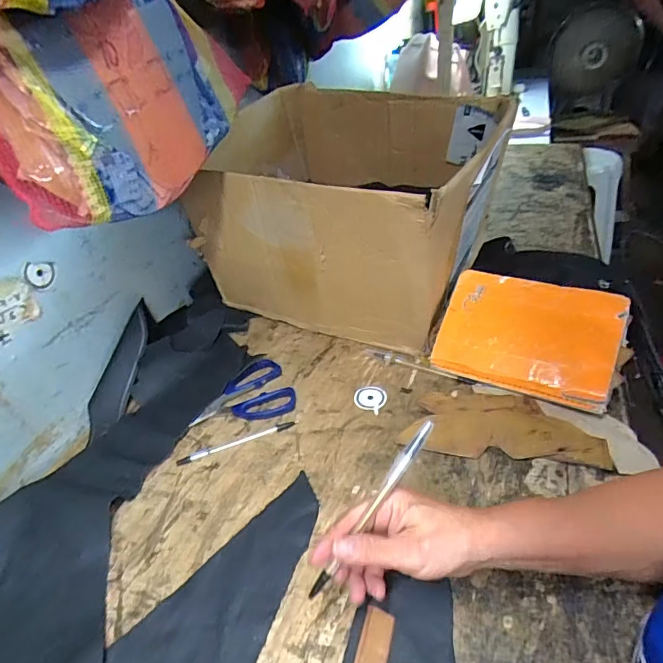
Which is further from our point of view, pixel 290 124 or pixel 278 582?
pixel 290 124

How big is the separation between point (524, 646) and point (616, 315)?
0.350 m

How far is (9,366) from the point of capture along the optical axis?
487mm

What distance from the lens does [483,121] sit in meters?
0.676

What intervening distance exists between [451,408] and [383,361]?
12.2 centimetres

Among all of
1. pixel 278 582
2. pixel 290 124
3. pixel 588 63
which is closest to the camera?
pixel 278 582

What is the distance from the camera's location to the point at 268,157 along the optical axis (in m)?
0.835

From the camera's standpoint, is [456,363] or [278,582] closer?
[278,582]

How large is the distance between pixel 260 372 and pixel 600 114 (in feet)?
7.472

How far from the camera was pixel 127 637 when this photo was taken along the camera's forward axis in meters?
0.372

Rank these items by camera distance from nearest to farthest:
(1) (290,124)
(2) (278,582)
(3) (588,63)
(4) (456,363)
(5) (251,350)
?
(2) (278,582), (4) (456,363), (5) (251,350), (1) (290,124), (3) (588,63)

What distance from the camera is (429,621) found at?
13.79 inches

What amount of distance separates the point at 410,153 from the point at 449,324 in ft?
1.070

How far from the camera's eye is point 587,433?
466mm

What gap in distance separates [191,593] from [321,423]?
216 millimetres

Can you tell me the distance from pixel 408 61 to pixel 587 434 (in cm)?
127.4

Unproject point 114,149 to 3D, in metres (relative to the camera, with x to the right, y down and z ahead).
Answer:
(-0.174, -0.147, 0.366)

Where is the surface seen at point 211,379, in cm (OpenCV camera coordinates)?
(-16.0, 6.5, 60.7)

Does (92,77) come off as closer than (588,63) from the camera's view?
Yes

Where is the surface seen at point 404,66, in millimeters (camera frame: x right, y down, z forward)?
(224, -812, 1376)

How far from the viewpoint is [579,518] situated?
321mm

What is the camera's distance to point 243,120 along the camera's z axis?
2.508ft

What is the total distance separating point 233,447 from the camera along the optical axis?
1.701ft
